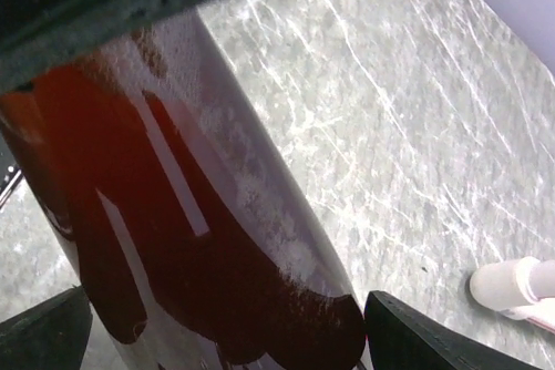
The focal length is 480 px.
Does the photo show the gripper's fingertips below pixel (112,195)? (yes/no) Yes
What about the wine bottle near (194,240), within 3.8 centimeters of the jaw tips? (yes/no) No
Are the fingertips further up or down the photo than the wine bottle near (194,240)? Down
